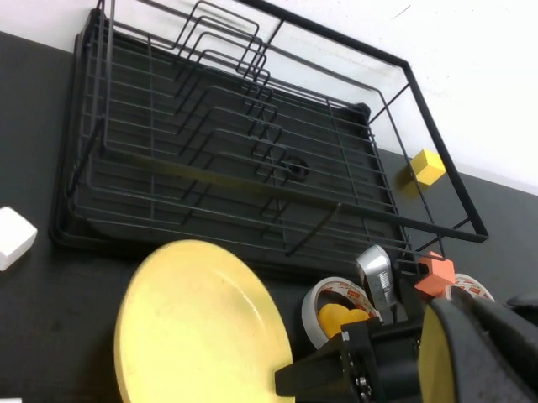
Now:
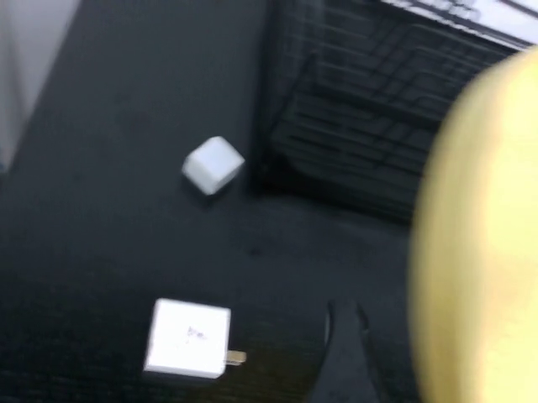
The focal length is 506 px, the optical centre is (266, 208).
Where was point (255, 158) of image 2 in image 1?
[55, 224]
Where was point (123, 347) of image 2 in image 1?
out of view
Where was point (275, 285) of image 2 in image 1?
[83, 360]
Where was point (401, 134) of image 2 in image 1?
[210, 187]
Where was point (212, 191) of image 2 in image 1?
[2, 268]
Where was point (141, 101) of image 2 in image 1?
out of view
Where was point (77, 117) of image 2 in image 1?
out of view
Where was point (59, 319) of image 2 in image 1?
out of view
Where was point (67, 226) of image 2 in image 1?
out of view
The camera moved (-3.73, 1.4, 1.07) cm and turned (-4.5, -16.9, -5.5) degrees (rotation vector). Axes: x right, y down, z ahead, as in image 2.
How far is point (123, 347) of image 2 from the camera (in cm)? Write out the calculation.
In image 1: out of view, so can't triangulate
Depth by eye: about 37.4 cm
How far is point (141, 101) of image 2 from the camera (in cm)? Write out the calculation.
In image 1: out of view, so can't triangulate
Depth by eye: about 48.7 cm
